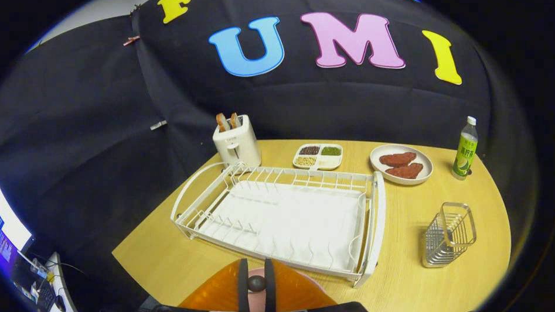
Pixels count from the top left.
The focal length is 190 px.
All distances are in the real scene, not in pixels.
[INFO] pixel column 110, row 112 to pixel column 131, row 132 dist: 171 millimeters
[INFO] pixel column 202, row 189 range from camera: 583 millimeters
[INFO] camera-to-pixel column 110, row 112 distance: 625 millimeters
